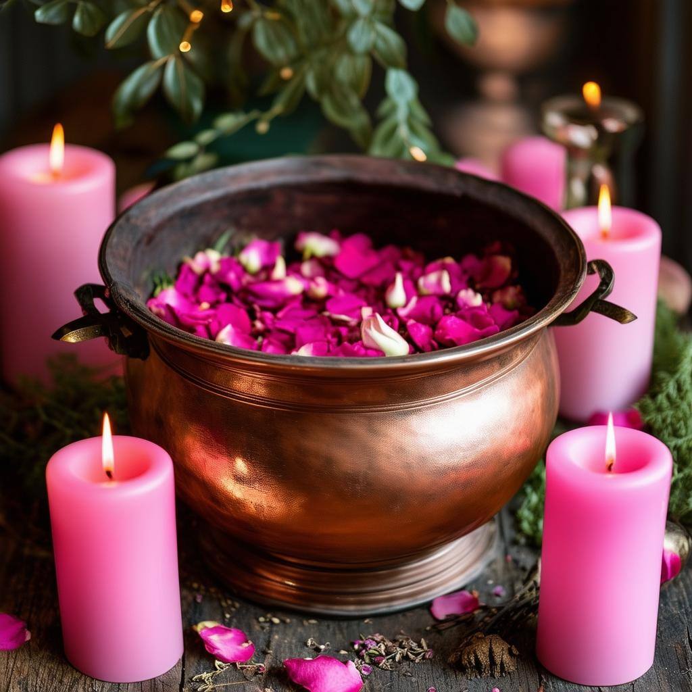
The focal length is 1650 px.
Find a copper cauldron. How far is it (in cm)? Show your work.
Location: (341, 422)
Opposite edges: (146, 198), (490, 526)
Span in the image = sqrt((490 - 146)^2 + (526 - 198)^2) = 475 px
True span: about 27.4 cm
Depth = focal length * true span / span in the image = 1650 * 27.4 / 475 = 95.2 cm
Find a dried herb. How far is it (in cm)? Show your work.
Location: (501, 613)
Opposite edges: (434, 628), (537, 595)
Span in the image = sqrt((537 - 434)^2 + (628 - 595)^2) = 108 px
True span: about 6.5 cm
Depth = focal length * true span / span in the image = 1650 * 6.5 / 108 = 99.3 cm
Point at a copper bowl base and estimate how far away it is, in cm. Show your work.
Location: (349, 579)
Opposite edges: (221, 577), (499, 552)
Span in the image = sqrt((499 - 221)^2 + (577 - 552)^2) = 279 px
True span: about 17.1 cm
Depth = focal length * true span / span in the image = 1650 * 17.1 / 279 = 101.1 cm
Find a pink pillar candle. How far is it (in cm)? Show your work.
Location: (603, 554)
Opposite edges: (592, 683), (617, 428)
Span in the image = sqrt((617 - 592)^2 + (683 - 428)^2) = 256 px
True span: about 14.3 cm
Depth = focal length * true span / span in the image = 1650 * 14.3 / 256 = 92.2 cm
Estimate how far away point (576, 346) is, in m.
1.145
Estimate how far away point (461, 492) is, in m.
0.938
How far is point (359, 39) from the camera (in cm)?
112.0
